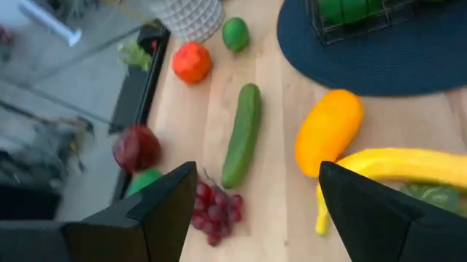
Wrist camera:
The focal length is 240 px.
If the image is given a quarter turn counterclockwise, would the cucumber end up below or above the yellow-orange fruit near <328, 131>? Below.
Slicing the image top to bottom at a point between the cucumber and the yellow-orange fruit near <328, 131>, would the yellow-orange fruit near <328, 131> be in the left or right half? Right.
